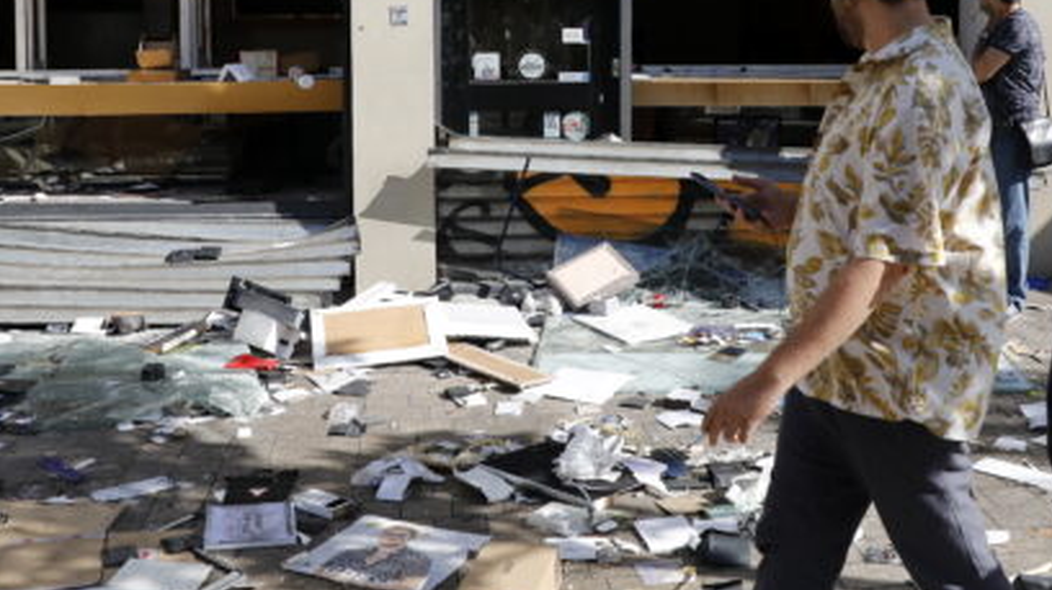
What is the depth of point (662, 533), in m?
4.672
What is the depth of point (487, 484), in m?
5.164
